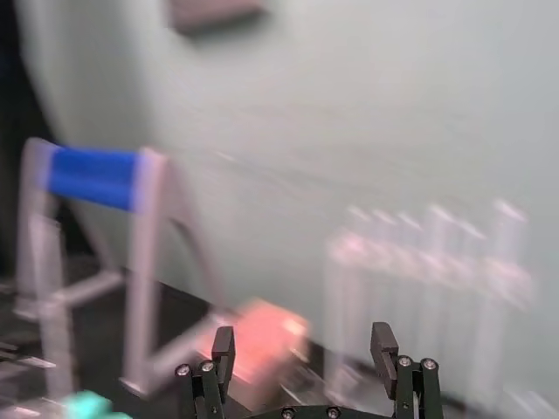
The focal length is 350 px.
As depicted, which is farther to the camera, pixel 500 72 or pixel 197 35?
pixel 197 35

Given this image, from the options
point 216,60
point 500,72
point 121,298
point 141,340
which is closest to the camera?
point 141,340

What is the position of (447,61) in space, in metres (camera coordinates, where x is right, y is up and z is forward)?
(0.248, 0.232, 0.514)

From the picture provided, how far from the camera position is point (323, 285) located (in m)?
0.770

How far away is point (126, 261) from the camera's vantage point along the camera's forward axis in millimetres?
1238

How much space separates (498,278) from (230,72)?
667mm

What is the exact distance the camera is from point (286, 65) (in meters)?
0.668

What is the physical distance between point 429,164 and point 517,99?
0.488 ft

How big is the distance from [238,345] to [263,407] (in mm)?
72

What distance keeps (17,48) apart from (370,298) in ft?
3.425

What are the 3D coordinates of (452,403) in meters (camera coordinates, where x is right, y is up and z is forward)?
(0.184, -0.205, 0.370)

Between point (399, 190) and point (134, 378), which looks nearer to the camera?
point (134, 378)

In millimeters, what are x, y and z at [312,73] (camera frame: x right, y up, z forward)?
(55, 266, 644)

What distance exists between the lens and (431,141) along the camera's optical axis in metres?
0.555

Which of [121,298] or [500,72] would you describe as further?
[121,298]

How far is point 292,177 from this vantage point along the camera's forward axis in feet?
2.416

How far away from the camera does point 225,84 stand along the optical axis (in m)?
0.770

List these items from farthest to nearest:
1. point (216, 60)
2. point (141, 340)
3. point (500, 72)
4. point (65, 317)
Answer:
point (216, 60) → point (65, 317) → point (500, 72) → point (141, 340)

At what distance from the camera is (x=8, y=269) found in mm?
948

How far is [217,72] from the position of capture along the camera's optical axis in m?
0.774

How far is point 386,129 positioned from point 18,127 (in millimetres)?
893

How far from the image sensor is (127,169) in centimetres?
39.8

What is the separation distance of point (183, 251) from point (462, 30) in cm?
89.3
